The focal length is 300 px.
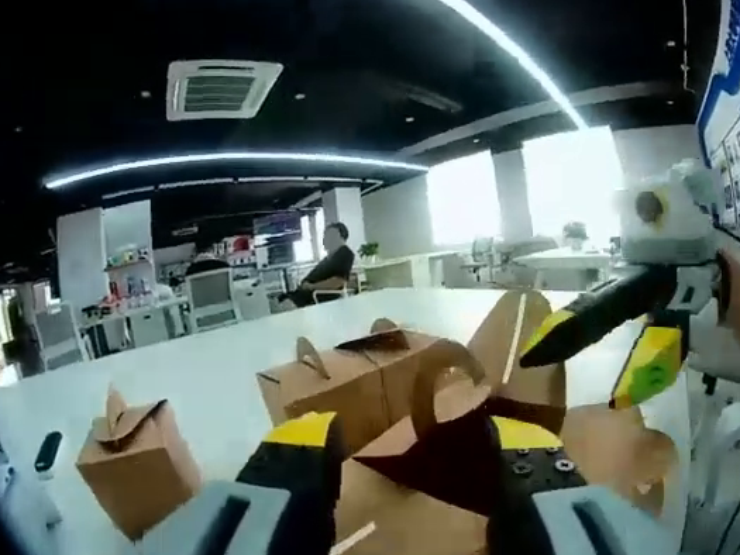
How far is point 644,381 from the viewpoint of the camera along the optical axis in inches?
3.06

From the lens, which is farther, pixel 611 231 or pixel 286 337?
pixel 611 231

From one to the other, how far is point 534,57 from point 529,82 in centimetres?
78.8

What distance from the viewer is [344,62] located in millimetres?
2143

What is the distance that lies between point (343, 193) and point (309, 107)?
2973mm

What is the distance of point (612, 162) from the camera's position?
2.914m

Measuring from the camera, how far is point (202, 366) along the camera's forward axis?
1.826ft

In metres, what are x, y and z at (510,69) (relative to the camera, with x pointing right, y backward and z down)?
(1.396, -2.306, -2.211)

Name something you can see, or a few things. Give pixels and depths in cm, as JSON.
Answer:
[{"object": "smooth white table", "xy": [200, 379], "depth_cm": 48.4}]

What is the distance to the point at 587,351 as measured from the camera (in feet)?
1.183

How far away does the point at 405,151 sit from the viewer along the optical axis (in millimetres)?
4630

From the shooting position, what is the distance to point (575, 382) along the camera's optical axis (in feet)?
0.955

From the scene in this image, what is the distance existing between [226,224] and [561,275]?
19.070 feet

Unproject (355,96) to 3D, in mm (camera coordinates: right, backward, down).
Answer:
(-201, -2771, -1931)

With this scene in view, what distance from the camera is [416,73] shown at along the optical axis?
245.5 cm

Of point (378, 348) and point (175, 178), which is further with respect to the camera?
point (175, 178)

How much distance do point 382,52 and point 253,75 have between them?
112.3 centimetres
